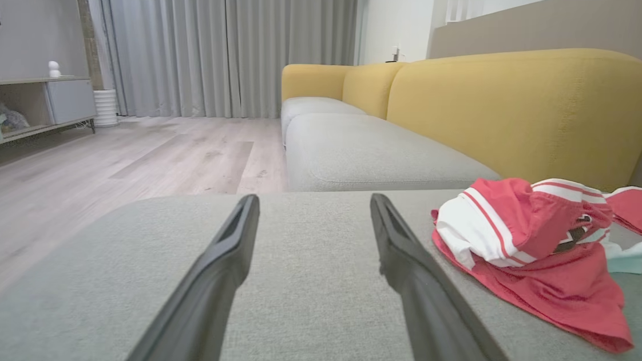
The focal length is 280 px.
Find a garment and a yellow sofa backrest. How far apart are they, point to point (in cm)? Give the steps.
Garment: at (521, 231), depth: about 25.7 cm
Yellow sofa backrest: at (544, 112), depth: about 69.4 cm
Difference across the image: about 45.4 cm
Depth difference = 69.4 - 25.7 = 43.7 cm
Straight-line distance = sqrt(difference across the image^2 + depth difference^2) = sqrt(45.4^2 + 43.7^2) = 63.0 cm
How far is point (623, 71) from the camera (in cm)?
62.3
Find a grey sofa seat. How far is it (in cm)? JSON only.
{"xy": [353, 152], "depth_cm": 82.0}
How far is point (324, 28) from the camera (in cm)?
346.3
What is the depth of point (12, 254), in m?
0.896
